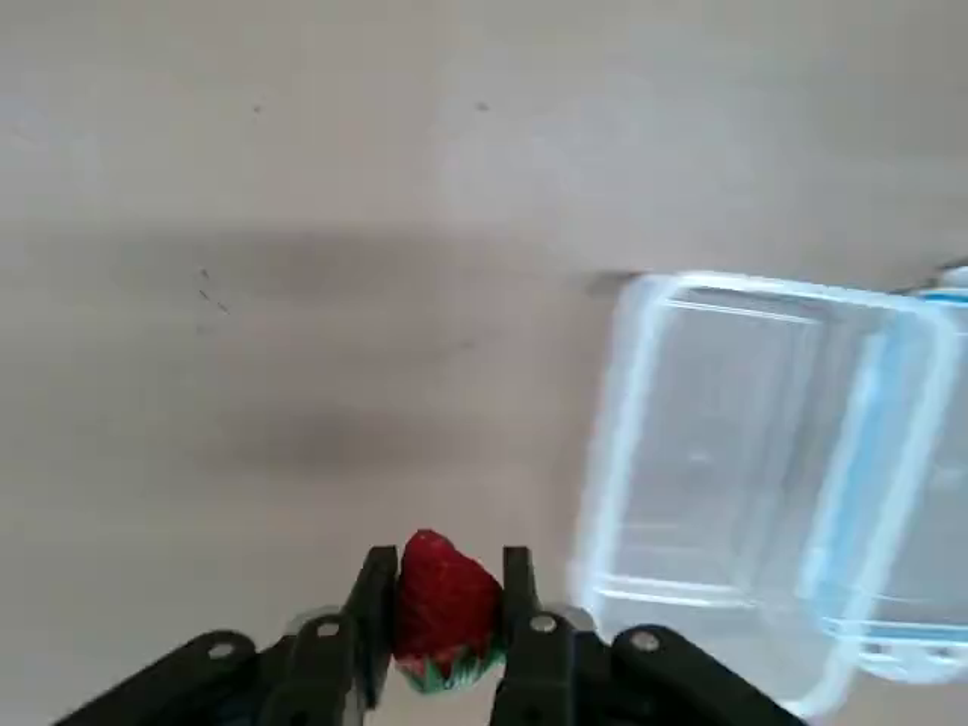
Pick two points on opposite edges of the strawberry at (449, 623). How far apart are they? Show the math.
True span ≈ 3.4 cm
Edge pixels: (449, 539), (449, 688)
Span in the image = 688 - 539 = 149 px
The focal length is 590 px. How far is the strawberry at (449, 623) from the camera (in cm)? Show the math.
Distance from the camera = focal length * true span / span in the image = 590 * 3.4 / 149 = 13.5 cm
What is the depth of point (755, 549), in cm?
33.0
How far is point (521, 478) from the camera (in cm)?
31.8
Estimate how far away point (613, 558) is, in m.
0.330
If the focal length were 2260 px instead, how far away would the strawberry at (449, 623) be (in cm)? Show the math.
Distance from the camera = focal length * true span / span in the image = 2260 * 3.4 / 149 = 51.6 cm
